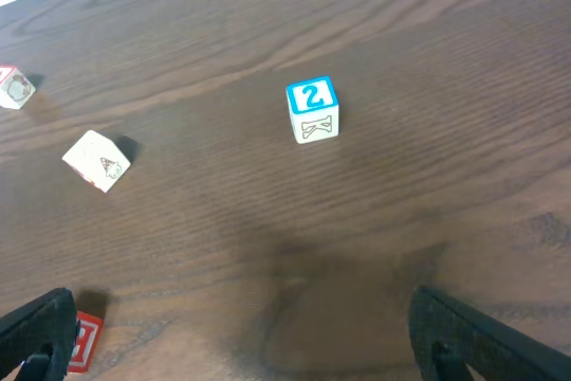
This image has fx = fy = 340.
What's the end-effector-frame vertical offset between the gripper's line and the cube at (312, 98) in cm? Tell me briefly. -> About 3.2 centimeters up.
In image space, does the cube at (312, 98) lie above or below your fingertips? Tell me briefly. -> The cube at (312, 98) appears above the fingertips in the photo.
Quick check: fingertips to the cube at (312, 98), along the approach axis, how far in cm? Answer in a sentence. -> It's 15.5 centimeters.
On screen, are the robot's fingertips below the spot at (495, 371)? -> No.
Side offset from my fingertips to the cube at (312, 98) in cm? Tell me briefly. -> Maybe 4.7 centimeters right.
